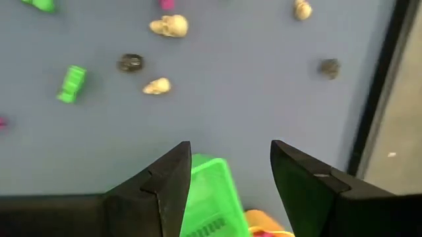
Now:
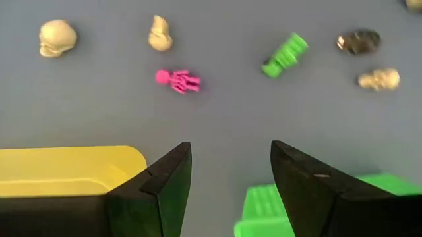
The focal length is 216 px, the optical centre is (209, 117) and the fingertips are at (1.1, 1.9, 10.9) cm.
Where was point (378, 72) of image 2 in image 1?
[151, 82]
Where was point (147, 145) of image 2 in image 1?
out of view
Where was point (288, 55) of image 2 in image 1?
[70, 85]
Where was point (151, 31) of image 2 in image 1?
out of view
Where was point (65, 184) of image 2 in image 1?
out of view
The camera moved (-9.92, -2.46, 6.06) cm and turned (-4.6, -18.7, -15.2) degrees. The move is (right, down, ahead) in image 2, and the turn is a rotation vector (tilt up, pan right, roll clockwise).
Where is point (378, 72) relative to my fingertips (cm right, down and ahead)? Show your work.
Match in image 1: (151, 82)
Lens distortion: small
With the camera's turn undone = (151, 82) rotated by (4.6, 18.7, 15.2) degrees = (235, 60)
Shift in x = 235 − 378 = -143 px
Pixels from centre = 235 − 209 = 26 px
Depth = (focal length × move right − pixels from centre × move ahead) / shift = (216 × (-9.92) − 26 × 6.06) / (-143) = (-2142.72 − 157.56) / (-143) = -2300.28 / (-143) = 16.1 cm
Right of the camera ≈ 12.8 cm
Down from the camera ≈ -3.4 cm
Offset = (right, down, depth) − fingertips = (12.8, -3.4, 16.1) − (1.1, 1.9, 10.9) = (11.7, -5.3, 5.2) cm
Between the fingers? no
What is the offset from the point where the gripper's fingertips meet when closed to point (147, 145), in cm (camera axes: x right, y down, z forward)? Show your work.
Match in image 1: out of view, so can't triangulate
Depth ≈ 19.8 cm
Right of the camera = (x − centre x) × depth / focal length = (147 − 209) × 19.8 / 216 = -5.7 cm
Down from the camera = (y − centre y) × depth / focal length = (145 − 117) × 19.8 / 216 = 2.6 cm
Offset = (right, down, depth) − fingertips = (-5.7, 2.6, 19.8) − (1.1, 1.9, 10.9) = (-6.8, 0.7, 8.9) cm
Between the fingers? no
